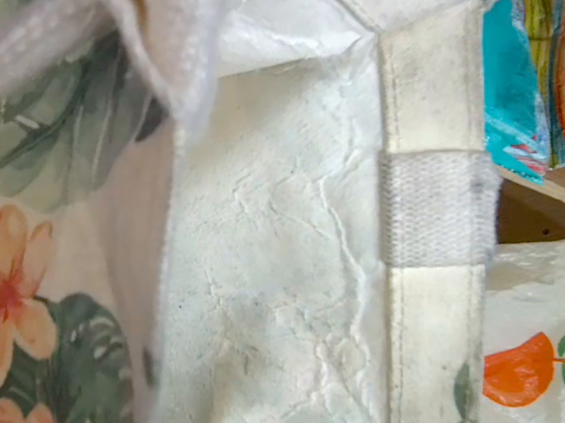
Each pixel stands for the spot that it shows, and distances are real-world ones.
distance from the point at (317, 367) to the point at (356, 353) is roughly 1.4 cm
From the point at (415, 341) to the point at (521, 323) it is 25.7 cm.
Seen from the camera, the point at (293, 84) lies at a depth of 17.5 cm.
